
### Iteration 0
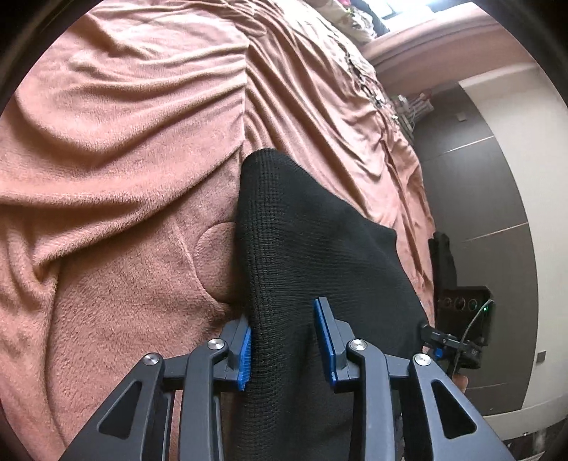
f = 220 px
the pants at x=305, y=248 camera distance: 13.3 cm.

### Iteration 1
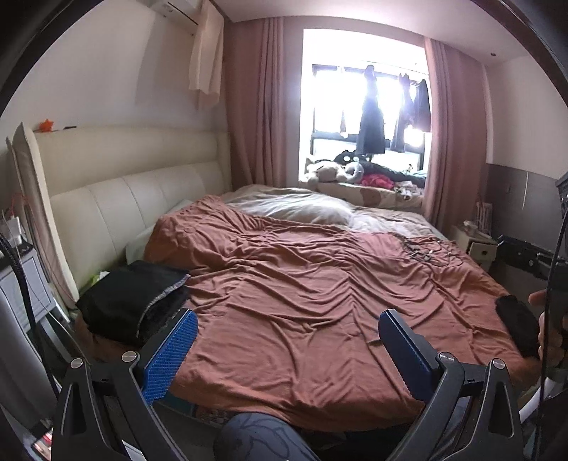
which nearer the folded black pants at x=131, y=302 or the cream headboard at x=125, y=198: The folded black pants.
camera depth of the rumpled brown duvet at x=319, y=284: 76.3 cm.
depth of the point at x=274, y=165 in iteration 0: 13.7 cm.
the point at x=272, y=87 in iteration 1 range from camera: 147.9 cm.
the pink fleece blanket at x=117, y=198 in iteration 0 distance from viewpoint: 8.3 cm.
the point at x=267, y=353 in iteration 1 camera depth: 46.7 cm.
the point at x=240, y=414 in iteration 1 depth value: 32.1 cm.
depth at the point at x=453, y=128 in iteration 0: 115.6 cm.
